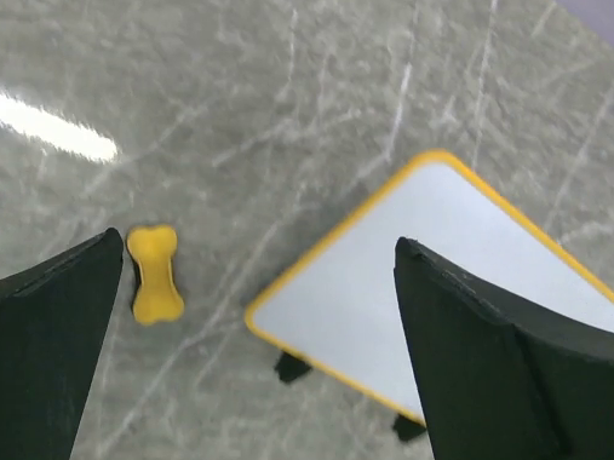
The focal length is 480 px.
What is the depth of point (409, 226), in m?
0.33
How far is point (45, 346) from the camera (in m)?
0.10
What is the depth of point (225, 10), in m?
0.40
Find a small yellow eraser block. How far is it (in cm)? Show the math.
Position in the image: (151, 246)
Endpoints: (150, 228), (160, 319)
Size in the image = √((160 − 150)² + (319 − 228)²) = 92 px
Real size ≈ 7.1 cm
Depth = focal length × real size ÷ size in the image = 480 × 7.1 ÷ 92 = 37.0 cm
